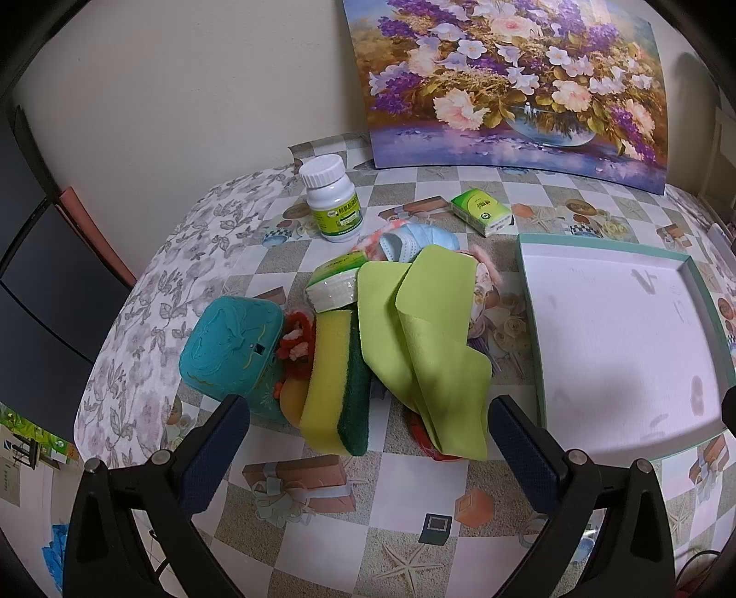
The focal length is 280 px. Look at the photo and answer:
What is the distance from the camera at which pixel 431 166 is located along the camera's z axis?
1.368ft

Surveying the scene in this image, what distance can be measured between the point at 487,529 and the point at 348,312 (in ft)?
0.625

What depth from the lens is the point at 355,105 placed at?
17.31 inches

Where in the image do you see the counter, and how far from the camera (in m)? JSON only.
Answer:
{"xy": [322, 543], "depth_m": 0.165}

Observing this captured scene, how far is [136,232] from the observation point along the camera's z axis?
0.843 meters

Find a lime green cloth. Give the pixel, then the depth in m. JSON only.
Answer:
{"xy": [427, 341], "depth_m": 0.165}

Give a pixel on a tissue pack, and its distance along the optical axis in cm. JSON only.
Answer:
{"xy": [334, 285], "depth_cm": 18.5}

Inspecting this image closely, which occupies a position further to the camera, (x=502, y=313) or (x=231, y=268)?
(x=231, y=268)

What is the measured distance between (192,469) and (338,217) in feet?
0.976

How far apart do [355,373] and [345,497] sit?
0.104 m

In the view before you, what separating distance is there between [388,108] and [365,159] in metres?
0.120

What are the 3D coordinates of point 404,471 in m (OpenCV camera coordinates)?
(0.028, 0.117, 0.189)

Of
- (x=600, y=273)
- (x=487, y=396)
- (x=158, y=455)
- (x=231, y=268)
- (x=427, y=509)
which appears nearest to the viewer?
(x=158, y=455)

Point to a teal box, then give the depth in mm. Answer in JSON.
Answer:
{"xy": [230, 350], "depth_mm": 177}

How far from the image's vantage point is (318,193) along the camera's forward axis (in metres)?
0.288

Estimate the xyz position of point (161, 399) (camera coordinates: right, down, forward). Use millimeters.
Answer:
(-257, 104, 273)

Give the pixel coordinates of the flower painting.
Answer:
[505,83]

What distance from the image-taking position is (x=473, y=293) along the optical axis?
0.198 metres

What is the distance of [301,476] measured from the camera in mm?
200

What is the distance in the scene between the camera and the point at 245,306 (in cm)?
19.8

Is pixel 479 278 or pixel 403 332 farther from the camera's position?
pixel 479 278

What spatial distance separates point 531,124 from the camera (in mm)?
316

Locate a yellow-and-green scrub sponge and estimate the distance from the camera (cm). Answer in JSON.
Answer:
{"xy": [338, 391], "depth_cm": 16.5}
